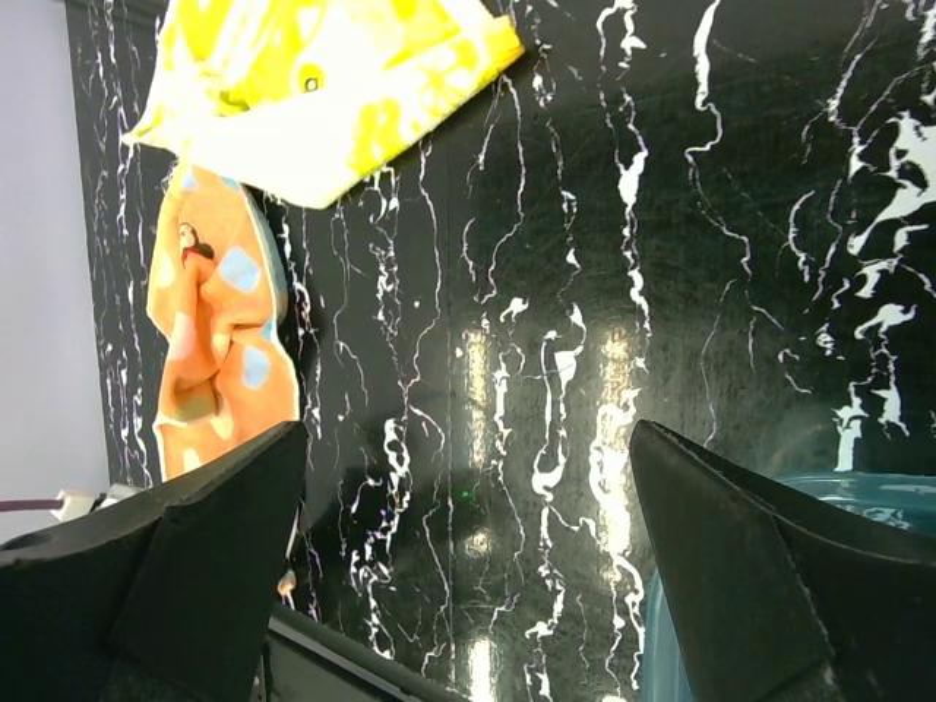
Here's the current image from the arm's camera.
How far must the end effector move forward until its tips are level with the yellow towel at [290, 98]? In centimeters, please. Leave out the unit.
35.3

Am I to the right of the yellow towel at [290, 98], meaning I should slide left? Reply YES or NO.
YES.

